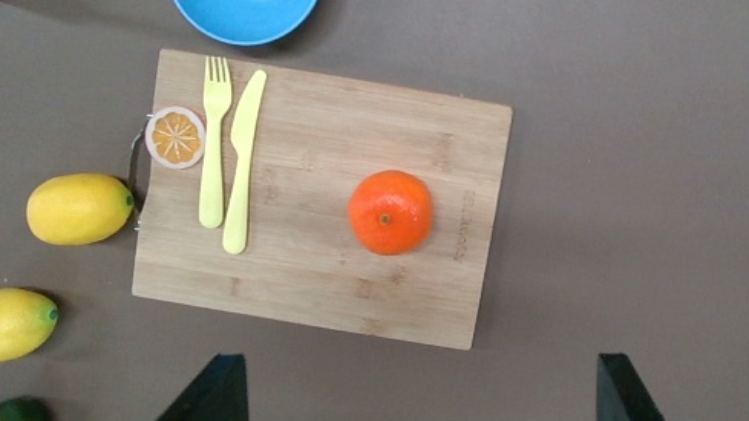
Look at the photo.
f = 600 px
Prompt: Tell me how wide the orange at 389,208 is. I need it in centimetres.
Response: 7.2 centimetres

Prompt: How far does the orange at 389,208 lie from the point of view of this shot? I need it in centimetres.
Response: 50.0 centimetres

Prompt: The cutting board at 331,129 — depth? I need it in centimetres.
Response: 55.1 centimetres

